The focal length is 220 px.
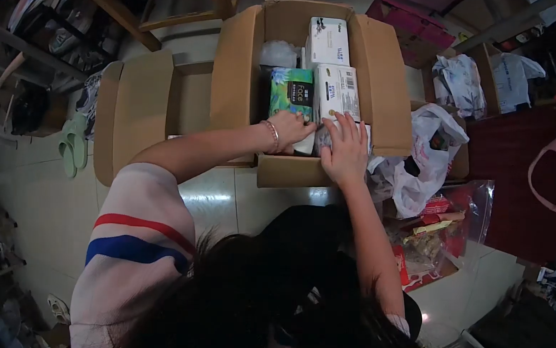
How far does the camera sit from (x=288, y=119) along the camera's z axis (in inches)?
15.70

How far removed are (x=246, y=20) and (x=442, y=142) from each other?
25.85 inches

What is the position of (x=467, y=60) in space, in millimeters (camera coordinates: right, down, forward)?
(686, -419, 493)

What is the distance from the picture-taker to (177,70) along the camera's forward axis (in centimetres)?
58.0

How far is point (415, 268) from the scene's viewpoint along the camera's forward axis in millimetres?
490

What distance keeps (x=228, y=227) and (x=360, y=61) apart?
0.597m

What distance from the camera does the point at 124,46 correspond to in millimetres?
591

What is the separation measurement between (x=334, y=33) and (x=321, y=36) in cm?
3.6

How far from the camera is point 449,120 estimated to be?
1.284ft

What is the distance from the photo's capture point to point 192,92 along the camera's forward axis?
62.1cm

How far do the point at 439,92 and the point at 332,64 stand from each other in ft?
1.521

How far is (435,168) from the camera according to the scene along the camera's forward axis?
0.473 metres

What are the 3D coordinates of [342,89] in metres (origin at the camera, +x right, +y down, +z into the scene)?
(0.136, -0.181, 0.434)

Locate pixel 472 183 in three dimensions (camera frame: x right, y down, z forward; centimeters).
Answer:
(51.5, 2.8, 41.5)

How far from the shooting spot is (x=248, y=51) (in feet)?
1.262

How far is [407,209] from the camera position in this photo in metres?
0.392
